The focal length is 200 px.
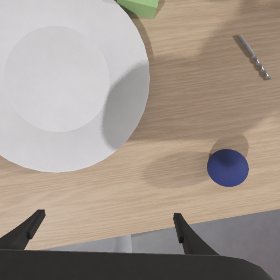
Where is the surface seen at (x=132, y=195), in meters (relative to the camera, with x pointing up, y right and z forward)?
(-0.064, -0.008, 0.230)

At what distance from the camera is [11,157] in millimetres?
201

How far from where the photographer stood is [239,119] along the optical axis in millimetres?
234

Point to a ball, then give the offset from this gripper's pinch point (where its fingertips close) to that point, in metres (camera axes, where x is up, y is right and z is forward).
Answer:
(227,167), offset (0.023, 0.106, 0.064)

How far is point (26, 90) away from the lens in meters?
0.207

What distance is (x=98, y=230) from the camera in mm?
231

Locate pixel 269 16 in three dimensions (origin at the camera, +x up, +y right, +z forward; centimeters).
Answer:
(13.6, 14.2, 22.7)

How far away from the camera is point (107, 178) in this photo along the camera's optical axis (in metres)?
0.226

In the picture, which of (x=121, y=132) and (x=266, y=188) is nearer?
(x=121, y=132)

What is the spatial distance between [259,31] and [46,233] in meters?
0.329

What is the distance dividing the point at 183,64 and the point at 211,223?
3.553ft

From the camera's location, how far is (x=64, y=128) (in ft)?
0.700

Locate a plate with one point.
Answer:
[52,79]

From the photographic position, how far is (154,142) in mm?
227

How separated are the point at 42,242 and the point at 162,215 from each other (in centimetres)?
14.2

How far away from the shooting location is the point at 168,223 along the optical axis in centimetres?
23.7

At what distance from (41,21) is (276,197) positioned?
0.328 metres
